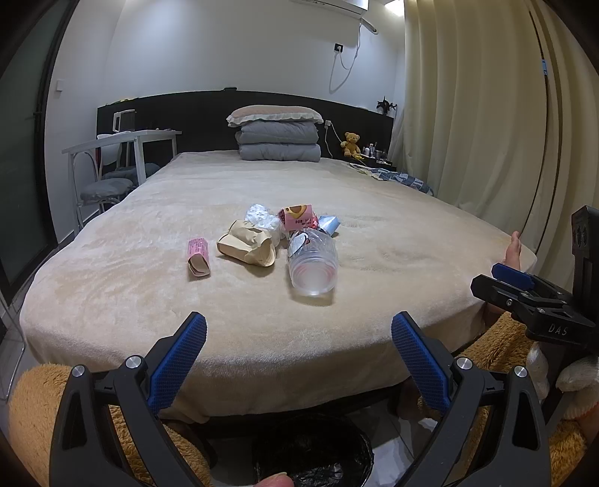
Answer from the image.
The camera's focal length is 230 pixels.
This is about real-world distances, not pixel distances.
direct distance the spot at pixel x=252, y=388–the spot at pixel x=353, y=141: 2.30 meters
far object the spot at pixel x=444, y=126 vs the spot at pixel x=353, y=141: the spot at pixel x=353, y=141
less depth (the spot at pixel x=176, y=96 vs the spot at pixel x=262, y=353): the spot at pixel x=262, y=353
the spot at pixel x=230, y=126 depth estimate: 1.62 meters
the spot at pixel x=252, y=388 camera distance: 0.24 meters
viewer distance to the spot at pixel x=435, y=88: 1.40 meters
direct distance the spot at pixel x=176, y=96–the spot at pixel x=262, y=353: 2.18 meters
